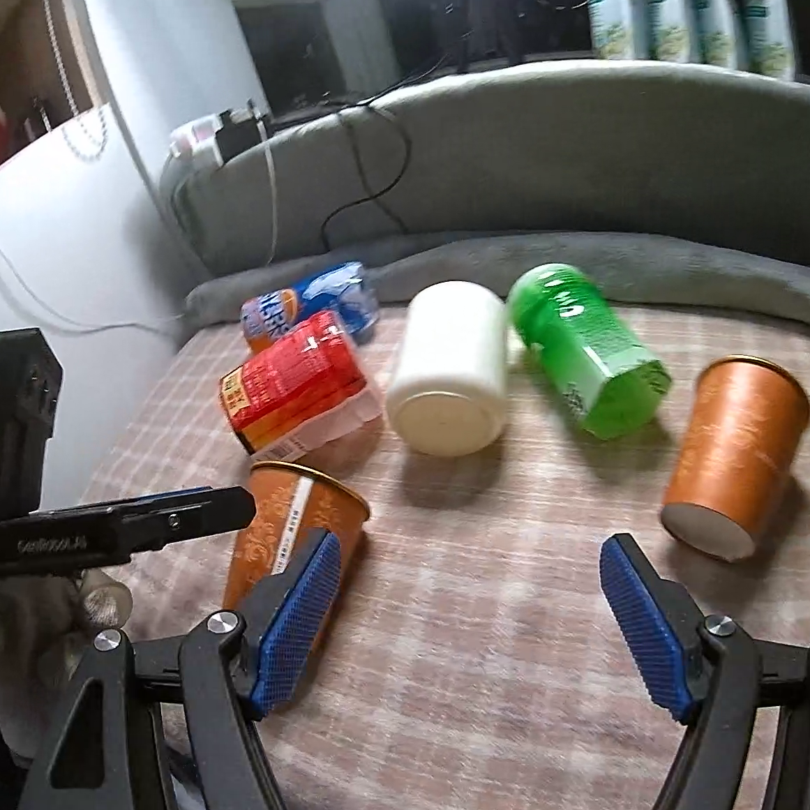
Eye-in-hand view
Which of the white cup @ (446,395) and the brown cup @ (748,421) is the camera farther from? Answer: the white cup
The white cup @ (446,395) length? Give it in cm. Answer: approx. 11.4 centimetres
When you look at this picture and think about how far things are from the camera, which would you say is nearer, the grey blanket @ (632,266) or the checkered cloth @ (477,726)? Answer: the checkered cloth
